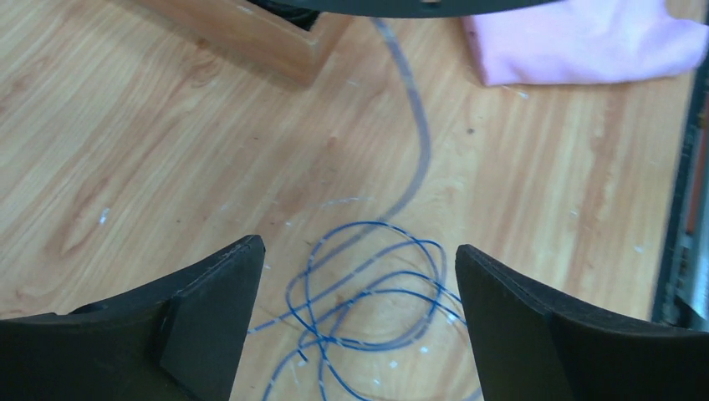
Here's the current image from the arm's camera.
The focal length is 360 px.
Query: Of the two, the surface at 169,271 and the surface at 415,160, which one is farther back?
(A) the surface at 169,271
(B) the surface at 415,160
Result: B
Query: So how far away from us is the surface at 22,306 in this picture?
(A) 10 cm
(B) 34 cm
(C) 19 cm
(D) 62 cm
Result: C
Query: If you measured straight from the surface at 22,306 to the surface at 5,231 with a ruler, what would you get?
(A) 4 cm
(B) 6 cm
Result: A
Query: Is the surface at 5,231 further back in the scene than the surface at 686,154?
(A) No
(B) Yes
Result: A
Query: Need depth of the surface at 325,146 from the camera.
(A) 25 cm
(B) 16 cm
(C) 10 cm
(D) 39 cm
Result: A
Query: is the camera less than 10 cm away from the surface at 191,175
(A) No
(B) Yes
Result: A
